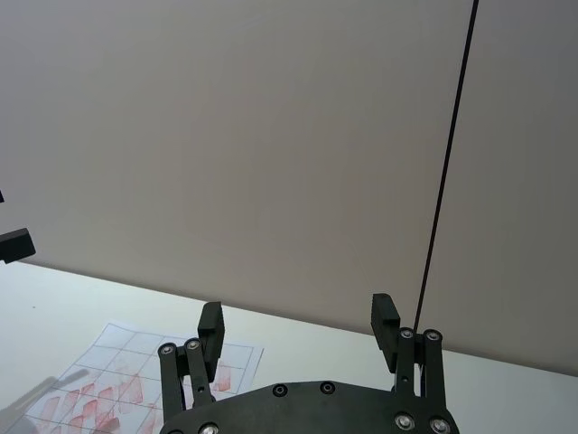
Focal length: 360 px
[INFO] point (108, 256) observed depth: 54.9 cm
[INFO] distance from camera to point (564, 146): 37.1 cm
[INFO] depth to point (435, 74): 38.1 cm
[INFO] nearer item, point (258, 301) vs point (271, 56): point (271, 56)
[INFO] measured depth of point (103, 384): 37.6 cm
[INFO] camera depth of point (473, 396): 39.1 cm
